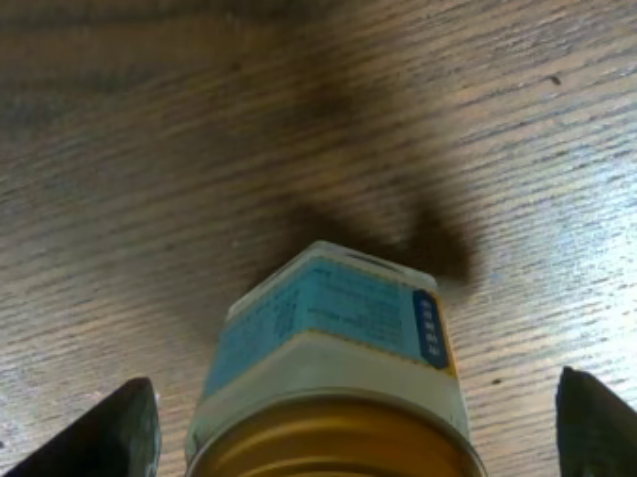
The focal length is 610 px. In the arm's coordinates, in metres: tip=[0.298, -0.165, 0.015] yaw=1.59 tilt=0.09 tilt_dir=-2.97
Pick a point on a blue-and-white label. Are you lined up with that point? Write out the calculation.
Blue-and-white label: pixel (332, 300)
Going straight down, the gripper lands at: (335, 323)
Gap right in the picture: about -0.001 m
Gap up in the picture: about 0.018 m
Picture right, in the arm's axes = (cos(yaw), sin(yaw)) = (cos(1.59), sin(1.59)) = (-0.019, 1.000)
Picture up, in the arm's axes = (-sin(yaw), cos(yaw)) = (-1.000, -0.019)
Move = gap right * picture right + gap up * picture up = -0.001 * (-0.019, 1.000) + 0.018 * (-1.000, -0.019) = (-0.018, -0.001) m
Target = tip + move = (0.298, -0.165) + (-0.018, -0.001) = (0.280, -0.166) m
Length of the move = sqrt((-0.018)^2 + (-0.001)^2) = 0.018 m
Lined up (within 0.02 m)? 0.018 < 0.02, so yes
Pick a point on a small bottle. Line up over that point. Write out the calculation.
Small bottle: pixel (328, 447)
Going straight down, the gripper lands at: (335, 323)
Gap right in the picture: about 0.000 m
Gap up in the picture: about 0.014 m (measured parallel to the ground, though from here the point appears below the landing spot)
Picture right, in the arm's axes = (cos(yaw), sin(yaw)) = (cos(1.59), sin(1.59)) = (-0.019, 1.000)
Picture up, in the arm's axes = (-sin(yaw), cos(yaw)) = (-1.000, -0.019)
Move = gap right * picture right + gap up * picture up = 0.000 * (-0.019, 1.000) + 0.014 * (-1.000, -0.019) = (-0.014, 0.000) m
Target = tip + move = (0.298, -0.165) + (-0.014, 0.000) = (0.284, -0.165) m
Length of the move = sqrt((-0.014)^2 + 0.000^2) = 0.014 m
Lined up before moving (within 0.02 m)? 0.014 < 0.02, so yes
